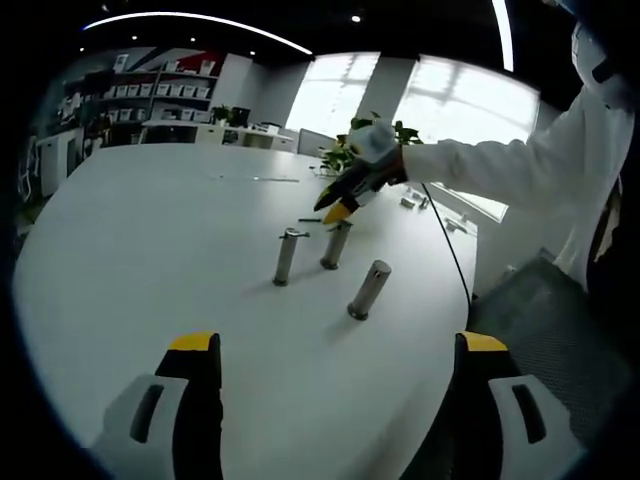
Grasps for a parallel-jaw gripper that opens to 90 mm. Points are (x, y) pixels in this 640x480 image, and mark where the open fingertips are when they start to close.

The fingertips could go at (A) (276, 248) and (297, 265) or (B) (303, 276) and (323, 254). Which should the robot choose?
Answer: A

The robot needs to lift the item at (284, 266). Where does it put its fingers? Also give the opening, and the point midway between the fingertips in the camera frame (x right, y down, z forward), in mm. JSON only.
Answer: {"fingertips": [[266, 252], [302, 262]], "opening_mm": 38, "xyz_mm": [-50, 13, 210]}

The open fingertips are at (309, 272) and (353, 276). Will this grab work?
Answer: No

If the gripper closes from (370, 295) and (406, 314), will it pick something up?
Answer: No

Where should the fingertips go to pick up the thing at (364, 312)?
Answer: [[352, 279], [387, 299]]

